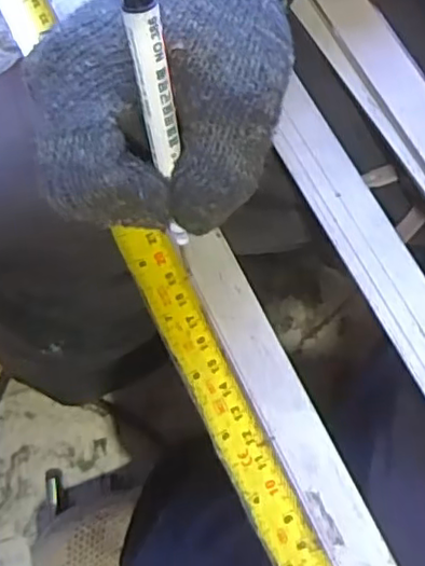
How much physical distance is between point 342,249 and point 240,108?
94 mm

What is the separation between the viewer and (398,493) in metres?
0.293

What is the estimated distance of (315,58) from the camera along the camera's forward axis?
301 millimetres

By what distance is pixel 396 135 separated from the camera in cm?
28.7

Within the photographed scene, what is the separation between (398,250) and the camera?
0.917 feet

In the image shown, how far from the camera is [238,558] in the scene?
327mm

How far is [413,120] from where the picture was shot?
0.940 feet

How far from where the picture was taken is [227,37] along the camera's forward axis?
0.209 meters

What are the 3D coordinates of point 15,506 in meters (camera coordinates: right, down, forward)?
(-0.219, 0.238, 0.791)

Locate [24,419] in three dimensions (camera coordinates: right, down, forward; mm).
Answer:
(-215, 149, 792)

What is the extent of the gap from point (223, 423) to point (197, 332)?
0.037m

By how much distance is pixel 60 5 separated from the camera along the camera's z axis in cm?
29.9

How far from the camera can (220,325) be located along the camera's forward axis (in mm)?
286

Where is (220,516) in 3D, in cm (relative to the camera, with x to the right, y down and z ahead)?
(0.4, 11.8, 37.9)

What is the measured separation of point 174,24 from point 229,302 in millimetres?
124
